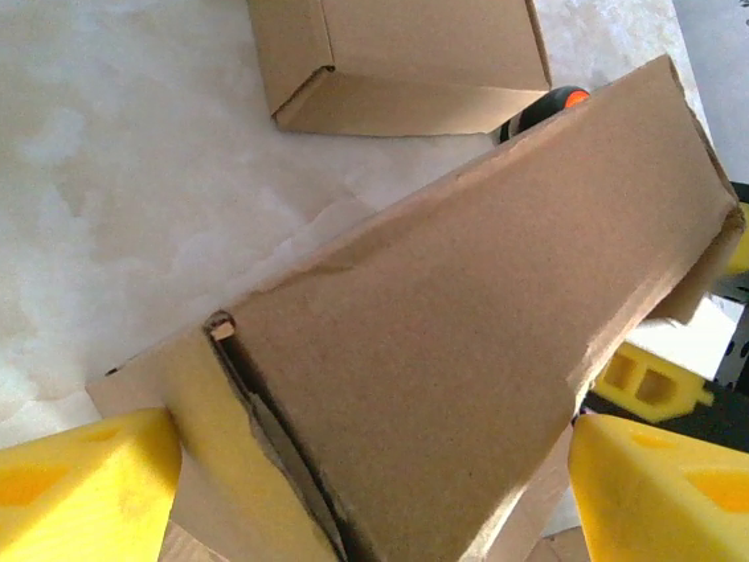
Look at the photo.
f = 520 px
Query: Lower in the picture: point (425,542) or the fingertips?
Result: point (425,542)
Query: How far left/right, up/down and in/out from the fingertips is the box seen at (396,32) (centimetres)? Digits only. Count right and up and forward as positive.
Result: +0.9, +5.8, +17.5
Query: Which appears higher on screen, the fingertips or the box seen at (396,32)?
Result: the box seen at (396,32)
